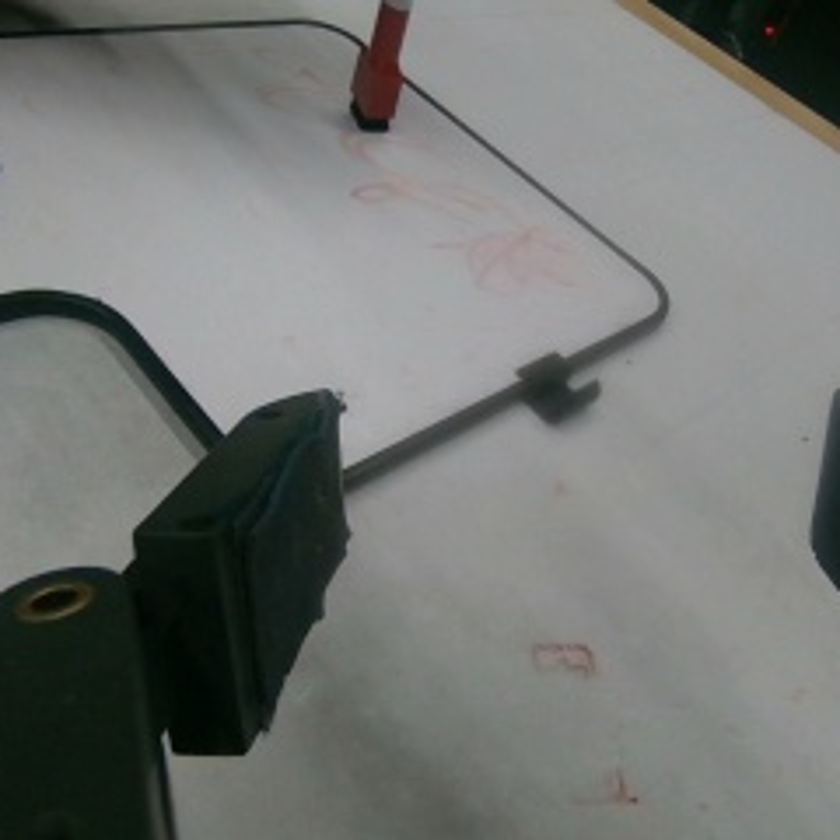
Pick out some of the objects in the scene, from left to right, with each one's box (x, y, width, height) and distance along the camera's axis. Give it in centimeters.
- red marker: [350, 0, 63, 133], 26.3 cm
- black plastic clip: [518, 354, 84, 70], 21.1 cm

